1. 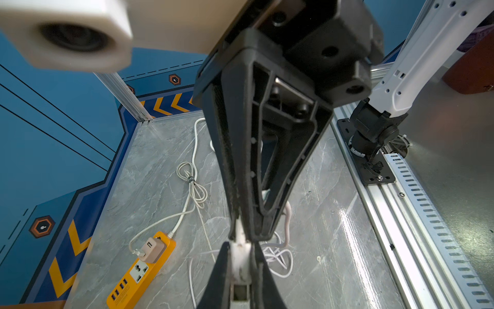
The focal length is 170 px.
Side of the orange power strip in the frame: left.
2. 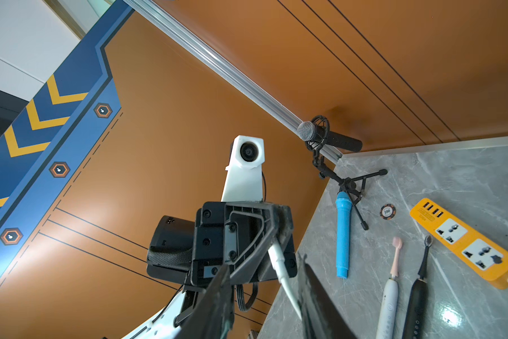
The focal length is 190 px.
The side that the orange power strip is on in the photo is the right.
